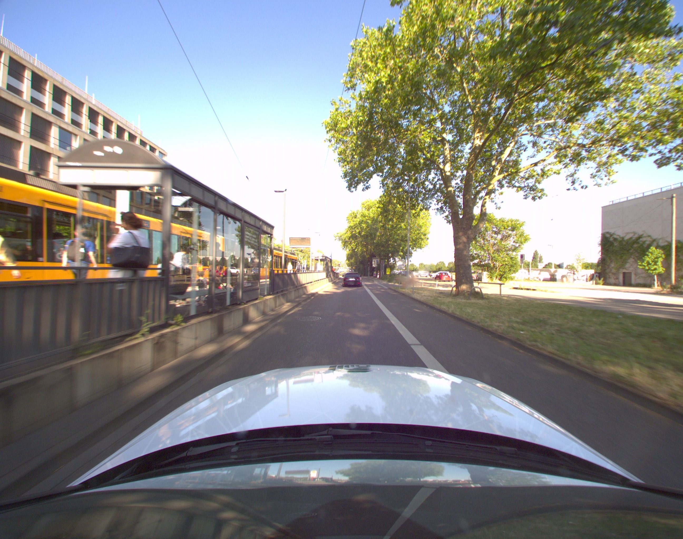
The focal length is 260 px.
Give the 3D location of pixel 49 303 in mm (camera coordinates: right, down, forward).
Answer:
(-2889, 338, 2490)

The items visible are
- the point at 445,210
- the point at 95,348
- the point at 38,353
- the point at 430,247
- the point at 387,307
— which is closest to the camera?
the point at 38,353

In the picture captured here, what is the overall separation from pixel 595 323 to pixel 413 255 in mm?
34860

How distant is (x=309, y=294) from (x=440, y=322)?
30.4 ft

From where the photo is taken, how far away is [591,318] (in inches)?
285

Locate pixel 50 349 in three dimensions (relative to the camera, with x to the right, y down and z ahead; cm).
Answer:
(-288, 78, 249)

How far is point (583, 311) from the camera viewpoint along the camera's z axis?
8646 mm

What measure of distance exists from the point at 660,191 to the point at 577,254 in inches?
514

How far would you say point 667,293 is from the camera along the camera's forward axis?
20.9 m

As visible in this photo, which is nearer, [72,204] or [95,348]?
[95,348]

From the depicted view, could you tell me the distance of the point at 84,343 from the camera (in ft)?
9.07

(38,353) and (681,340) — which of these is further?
(681,340)

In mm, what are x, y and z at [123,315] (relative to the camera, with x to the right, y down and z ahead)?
(-2863, 602, 3278)

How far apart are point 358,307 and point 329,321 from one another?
2989mm

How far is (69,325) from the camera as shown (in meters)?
2.66

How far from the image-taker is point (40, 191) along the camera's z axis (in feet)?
20.5

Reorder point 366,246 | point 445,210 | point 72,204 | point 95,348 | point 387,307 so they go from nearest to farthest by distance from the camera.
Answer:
point 95,348
point 72,204
point 387,307
point 445,210
point 366,246

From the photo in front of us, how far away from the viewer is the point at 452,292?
1623 centimetres

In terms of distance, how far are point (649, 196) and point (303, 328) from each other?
6060 centimetres

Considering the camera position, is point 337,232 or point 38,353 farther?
point 337,232

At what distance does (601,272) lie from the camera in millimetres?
47220

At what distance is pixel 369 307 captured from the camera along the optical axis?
10.3 meters

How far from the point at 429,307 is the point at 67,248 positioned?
1082 cm
